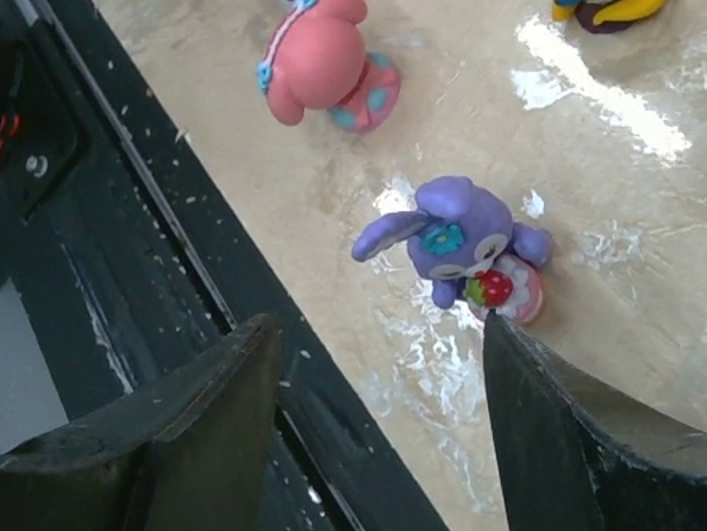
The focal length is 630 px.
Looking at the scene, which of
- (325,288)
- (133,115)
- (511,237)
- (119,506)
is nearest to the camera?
(119,506)

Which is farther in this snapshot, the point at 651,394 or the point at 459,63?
the point at 459,63

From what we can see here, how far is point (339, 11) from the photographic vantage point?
0.245 m

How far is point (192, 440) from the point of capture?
0.084 meters

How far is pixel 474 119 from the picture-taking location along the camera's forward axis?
0.846 ft

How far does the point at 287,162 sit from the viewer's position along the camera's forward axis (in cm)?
30.9

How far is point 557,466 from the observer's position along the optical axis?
0.276ft

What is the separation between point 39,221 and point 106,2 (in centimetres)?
14.8

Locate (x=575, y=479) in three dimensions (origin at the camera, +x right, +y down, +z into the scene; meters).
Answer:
(0.027, 0.026, 0.076)

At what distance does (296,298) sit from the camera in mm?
293

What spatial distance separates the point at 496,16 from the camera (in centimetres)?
25.9

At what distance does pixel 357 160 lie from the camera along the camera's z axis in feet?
0.938

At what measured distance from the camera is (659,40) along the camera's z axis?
0.222 meters

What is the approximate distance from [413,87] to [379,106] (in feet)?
0.057

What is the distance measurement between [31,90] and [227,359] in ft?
1.246

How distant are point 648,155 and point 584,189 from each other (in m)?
0.025

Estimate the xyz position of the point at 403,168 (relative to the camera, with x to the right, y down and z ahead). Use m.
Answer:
(0.022, -0.042, 0.273)

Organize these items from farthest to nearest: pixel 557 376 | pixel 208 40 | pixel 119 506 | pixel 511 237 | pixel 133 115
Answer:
pixel 133 115
pixel 208 40
pixel 511 237
pixel 557 376
pixel 119 506

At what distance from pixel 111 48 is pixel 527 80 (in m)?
0.281

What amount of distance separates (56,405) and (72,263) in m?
0.082

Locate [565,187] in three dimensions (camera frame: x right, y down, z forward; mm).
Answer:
(80, -29, 233)

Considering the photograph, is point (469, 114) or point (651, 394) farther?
point (469, 114)

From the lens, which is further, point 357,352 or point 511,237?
point 357,352
